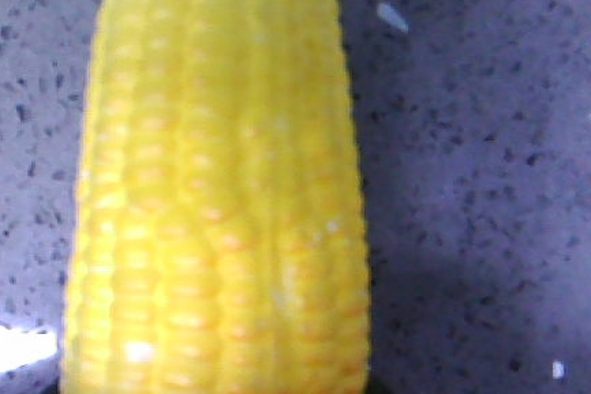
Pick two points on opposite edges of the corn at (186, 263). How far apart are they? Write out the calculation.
Real size ≈ 4.2 cm
Edge pixels: (70, 263), (367, 263)
Size in pixels = 367 − 70 = 297 px
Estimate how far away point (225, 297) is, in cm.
8.3
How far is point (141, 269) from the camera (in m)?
0.085
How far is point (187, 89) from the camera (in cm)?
8.7
